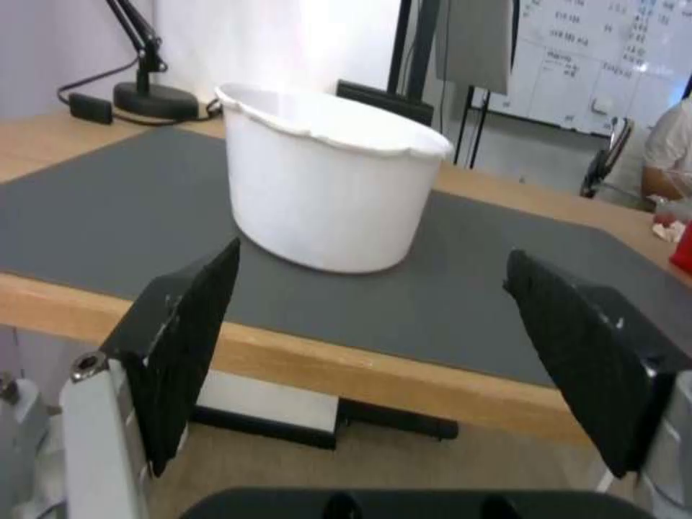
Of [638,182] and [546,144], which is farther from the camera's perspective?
[546,144]

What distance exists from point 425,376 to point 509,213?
419 mm

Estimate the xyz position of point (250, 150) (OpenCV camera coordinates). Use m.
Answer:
(-0.077, -0.068, 0.282)

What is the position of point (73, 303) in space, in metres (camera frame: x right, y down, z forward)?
(-0.194, 0.022, 0.245)

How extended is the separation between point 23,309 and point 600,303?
33.6 centimetres

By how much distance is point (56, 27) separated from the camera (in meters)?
0.743

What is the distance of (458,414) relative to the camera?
0.271 metres

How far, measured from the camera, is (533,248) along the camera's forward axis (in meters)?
0.485

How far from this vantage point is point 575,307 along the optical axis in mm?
96

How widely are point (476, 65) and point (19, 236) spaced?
1901 mm

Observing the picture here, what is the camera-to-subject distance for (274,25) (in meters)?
0.767

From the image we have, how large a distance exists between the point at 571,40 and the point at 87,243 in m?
3.181

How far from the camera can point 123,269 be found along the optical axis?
0.268m

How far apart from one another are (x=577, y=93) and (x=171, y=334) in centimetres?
330.5

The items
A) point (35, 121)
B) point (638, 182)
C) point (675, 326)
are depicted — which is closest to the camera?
point (675, 326)

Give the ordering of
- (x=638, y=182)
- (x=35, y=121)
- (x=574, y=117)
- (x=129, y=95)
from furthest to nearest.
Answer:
(x=574, y=117)
(x=638, y=182)
(x=129, y=95)
(x=35, y=121)

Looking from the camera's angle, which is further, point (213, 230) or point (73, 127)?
point (73, 127)

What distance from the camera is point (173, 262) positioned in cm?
28.7

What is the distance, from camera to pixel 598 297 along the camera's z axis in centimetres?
9.4

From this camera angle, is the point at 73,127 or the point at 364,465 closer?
the point at 73,127

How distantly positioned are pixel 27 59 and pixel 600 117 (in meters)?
3.360

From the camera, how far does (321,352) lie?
0.257 m

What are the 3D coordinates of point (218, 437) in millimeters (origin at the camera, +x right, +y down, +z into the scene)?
(-437, 451, 1185)
